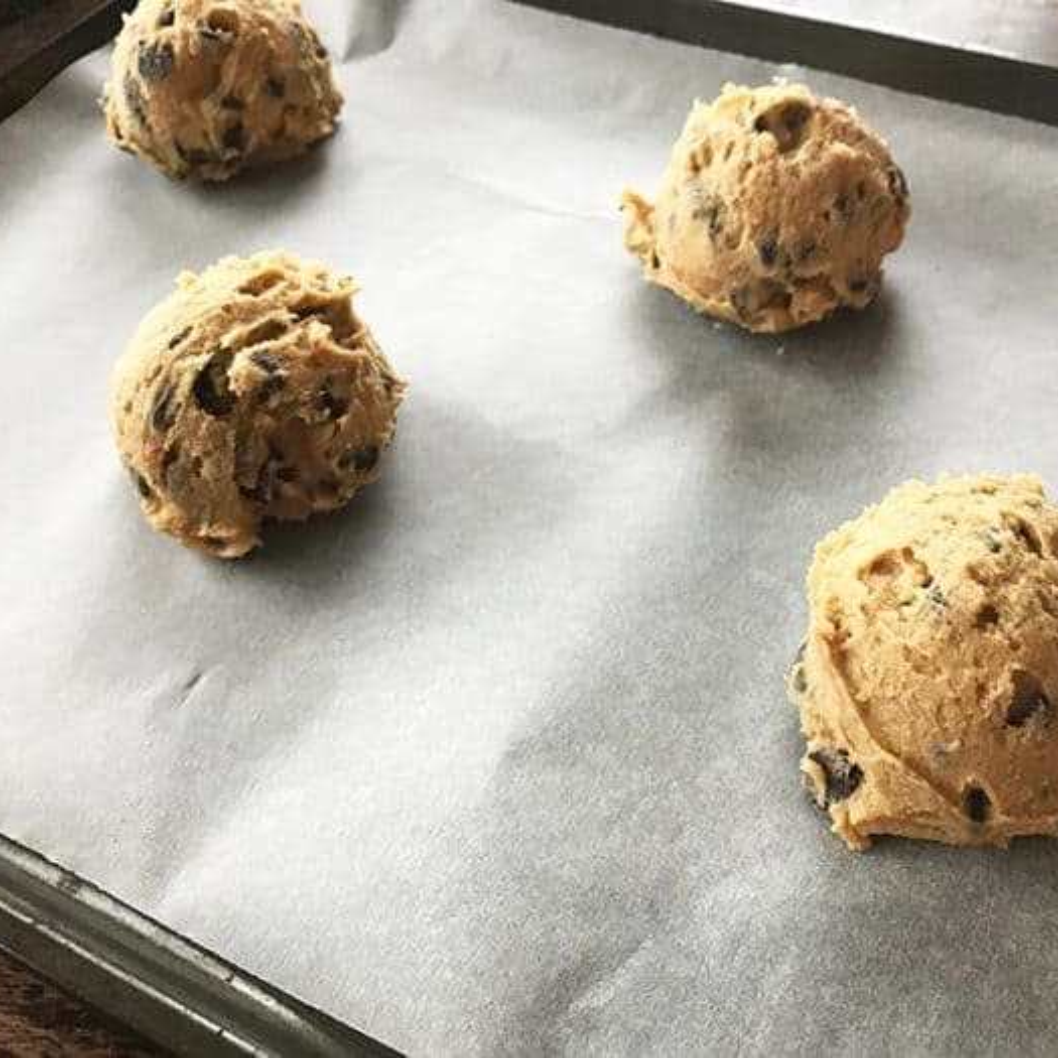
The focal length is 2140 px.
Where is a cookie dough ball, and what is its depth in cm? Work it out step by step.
Pixel: (966, 668)
Edges: (950, 478), (986, 841)
Size in pixels = sqrt((986 - 950)^2 + (841 - 478)^2) = 365 px
True size: about 5.1 cm
Distance from the camera = focal length * true size / size in pixels = 2140 * 5.1 / 365 = 29.9 cm
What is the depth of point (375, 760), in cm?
31.4
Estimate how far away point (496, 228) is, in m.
0.40
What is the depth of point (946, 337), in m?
0.38
